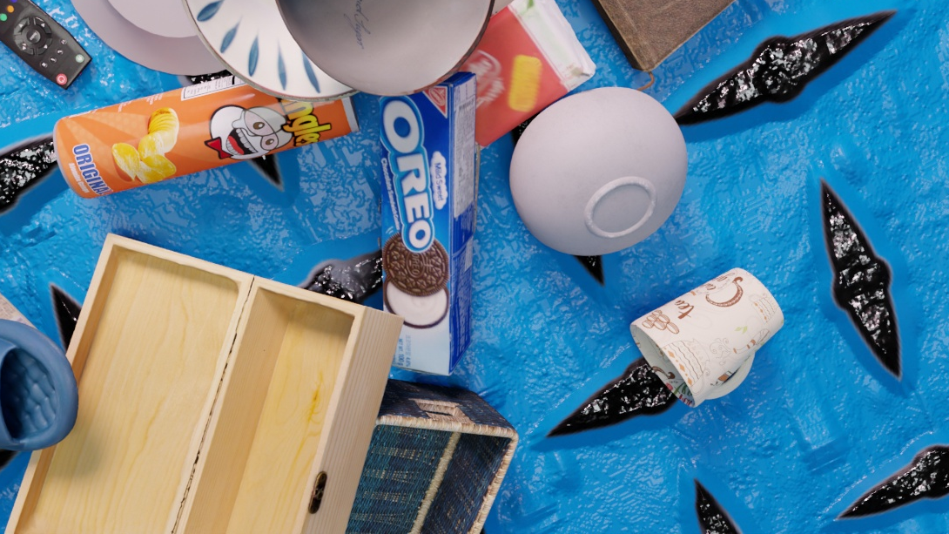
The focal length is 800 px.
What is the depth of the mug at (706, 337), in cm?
65.6
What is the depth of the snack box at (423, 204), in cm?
59.9
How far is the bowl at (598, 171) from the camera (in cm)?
59.1
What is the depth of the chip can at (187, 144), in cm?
59.3
